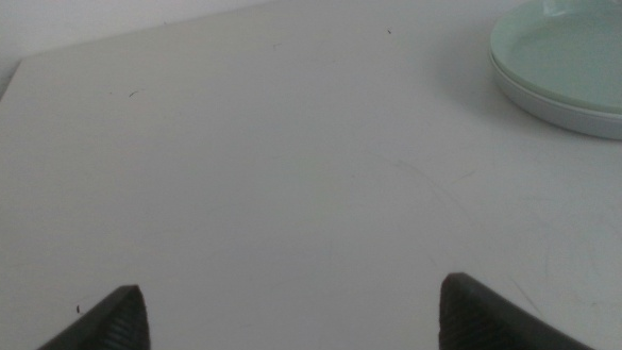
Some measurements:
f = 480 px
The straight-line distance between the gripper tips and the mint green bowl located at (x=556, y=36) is 16.3 inches.
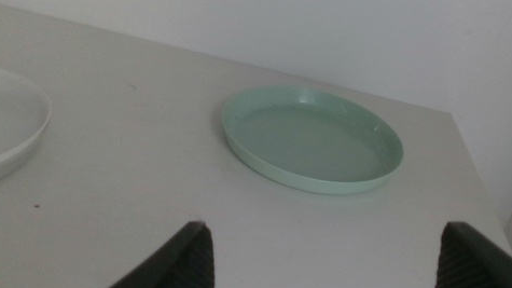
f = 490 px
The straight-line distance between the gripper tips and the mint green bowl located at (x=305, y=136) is 15.6 inches.
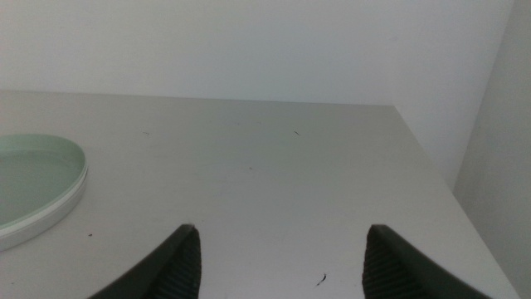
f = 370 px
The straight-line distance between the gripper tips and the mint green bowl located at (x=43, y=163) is 16.6 inches.
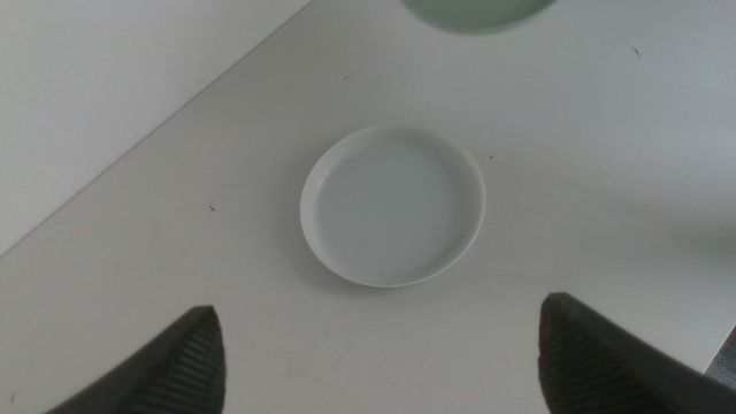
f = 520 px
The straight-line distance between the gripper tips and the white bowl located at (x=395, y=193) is 17.3 inches.
